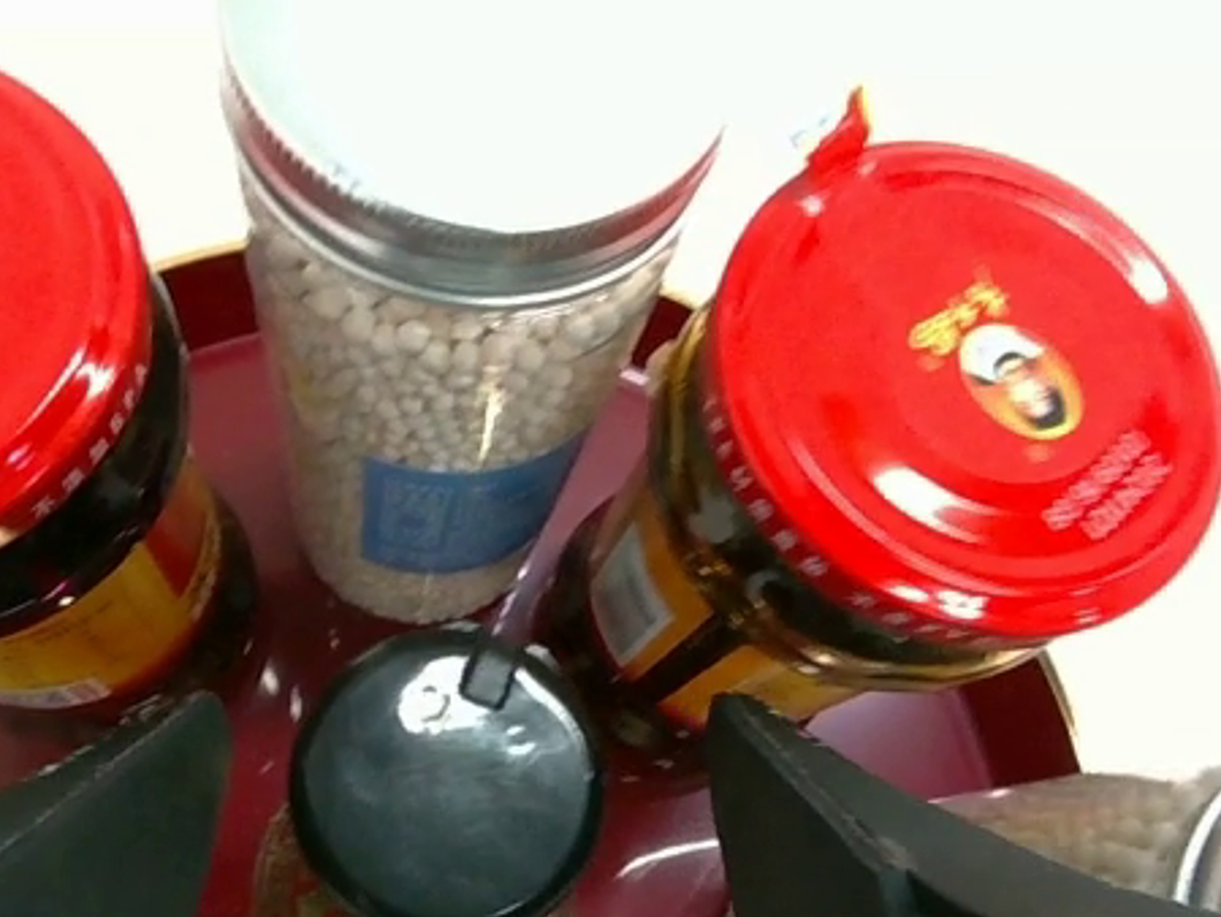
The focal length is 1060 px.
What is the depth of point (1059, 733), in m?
0.23
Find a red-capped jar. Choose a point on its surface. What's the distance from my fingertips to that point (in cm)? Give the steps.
Where the fingertips would meet: at (461, 719), depth ≈ 14.9 cm
Red-capped jar: at (940, 438), depth ≈ 11.9 cm
Forward = object depth - fingertip depth = 11.9 - 14.9 = -3.0 cm
Right of the fingertips ≈ 5.5 cm
Down from the fingertips ≈ -3.5 cm
Straight-line distance = sqrt(forward^2 + right^2 + down^2) = sqrt((-3.0)^2 + 5.5^2 + (-3.5)^2) = 7.2 cm
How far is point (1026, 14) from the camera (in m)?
0.33
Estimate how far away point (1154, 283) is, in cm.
13.1
